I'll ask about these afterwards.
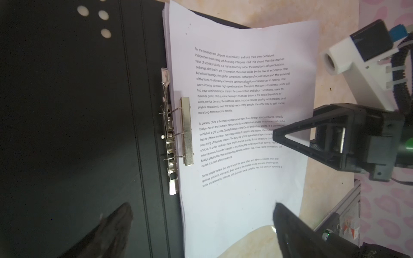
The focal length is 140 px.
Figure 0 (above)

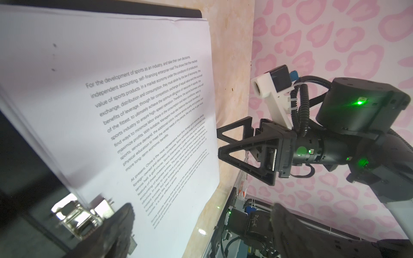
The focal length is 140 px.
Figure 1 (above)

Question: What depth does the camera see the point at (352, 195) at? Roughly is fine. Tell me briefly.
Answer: Around 57 centimeters.

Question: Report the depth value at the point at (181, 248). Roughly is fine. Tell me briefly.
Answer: 24 centimeters.

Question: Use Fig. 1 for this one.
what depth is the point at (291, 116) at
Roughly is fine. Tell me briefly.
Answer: Maybe 22 centimeters.

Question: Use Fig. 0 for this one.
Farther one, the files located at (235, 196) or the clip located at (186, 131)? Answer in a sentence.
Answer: The files are farther.

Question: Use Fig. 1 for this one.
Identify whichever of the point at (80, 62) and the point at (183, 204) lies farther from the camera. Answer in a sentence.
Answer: The point at (183, 204) lies farther out.

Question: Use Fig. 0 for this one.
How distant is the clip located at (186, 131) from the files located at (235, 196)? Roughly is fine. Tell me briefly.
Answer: Best guess: 14 centimeters.

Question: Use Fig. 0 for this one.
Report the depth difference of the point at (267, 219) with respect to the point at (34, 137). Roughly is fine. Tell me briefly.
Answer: By about 16 centimeters.

